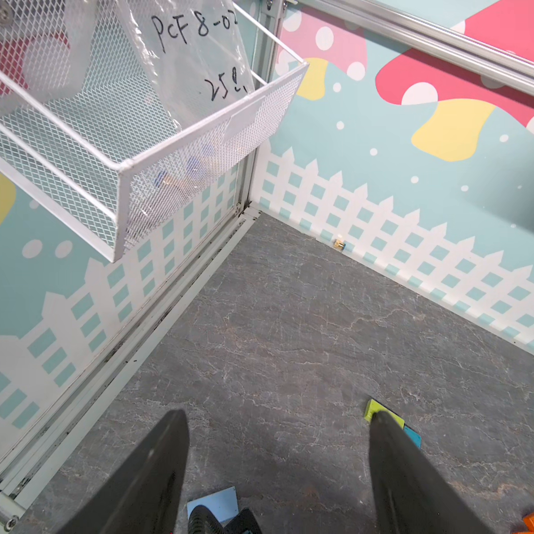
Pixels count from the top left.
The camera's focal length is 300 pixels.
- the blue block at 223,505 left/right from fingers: 65 millimeters to the left
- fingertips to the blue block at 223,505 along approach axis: 138 millimeters
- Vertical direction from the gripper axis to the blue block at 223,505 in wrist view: down
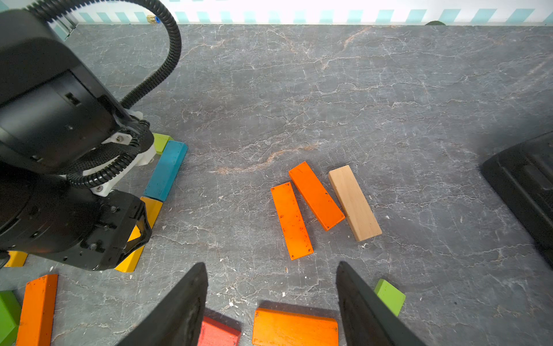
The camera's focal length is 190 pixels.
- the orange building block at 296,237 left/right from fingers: 30 millimeters to the right
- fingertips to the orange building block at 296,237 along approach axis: 120 millimeters
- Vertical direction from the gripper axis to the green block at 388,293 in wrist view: down
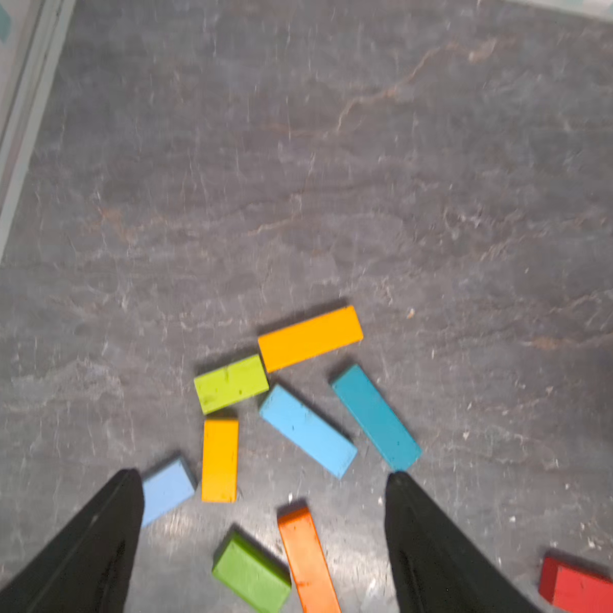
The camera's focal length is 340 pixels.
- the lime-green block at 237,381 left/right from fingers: 20 millimeters to the left
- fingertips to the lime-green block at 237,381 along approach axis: 171 millimeters
